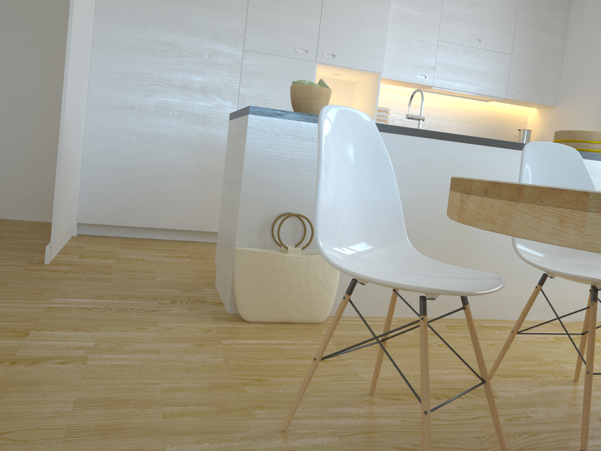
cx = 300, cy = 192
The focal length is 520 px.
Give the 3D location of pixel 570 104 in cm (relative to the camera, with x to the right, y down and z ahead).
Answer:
(260, -85, 501)

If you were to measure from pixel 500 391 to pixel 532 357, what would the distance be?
0.49 m

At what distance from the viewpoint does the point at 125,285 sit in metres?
2.66

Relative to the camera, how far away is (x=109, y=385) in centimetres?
155

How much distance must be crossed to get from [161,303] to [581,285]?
229 centimetres

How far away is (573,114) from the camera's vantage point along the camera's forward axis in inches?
195

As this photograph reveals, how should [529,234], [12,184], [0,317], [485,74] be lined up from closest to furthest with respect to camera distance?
[529,234] → [0,317] → [12,184] → [485,74]

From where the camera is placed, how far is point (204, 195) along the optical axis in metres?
4.09

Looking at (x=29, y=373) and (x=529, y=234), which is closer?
(x=529, y=234)

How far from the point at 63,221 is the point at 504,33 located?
4.18 meters

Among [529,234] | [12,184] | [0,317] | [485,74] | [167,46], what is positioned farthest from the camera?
[485,74]

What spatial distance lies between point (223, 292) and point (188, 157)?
1736 mm

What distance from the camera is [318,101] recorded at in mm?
2485

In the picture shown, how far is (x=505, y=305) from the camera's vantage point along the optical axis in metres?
2.80

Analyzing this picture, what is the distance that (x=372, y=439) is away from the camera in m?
1.40

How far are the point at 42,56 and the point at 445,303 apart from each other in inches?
144

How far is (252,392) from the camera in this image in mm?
1607

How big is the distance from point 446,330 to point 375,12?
286cm

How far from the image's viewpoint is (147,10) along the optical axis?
385cm

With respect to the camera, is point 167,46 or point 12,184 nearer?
point 167,46

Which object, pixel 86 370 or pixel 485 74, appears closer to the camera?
pixel 86 370

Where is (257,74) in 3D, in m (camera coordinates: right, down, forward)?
(-0.34, -0.93, 4.12)

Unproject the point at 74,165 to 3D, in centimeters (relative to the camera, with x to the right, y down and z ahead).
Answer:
(-150, -18, 346)
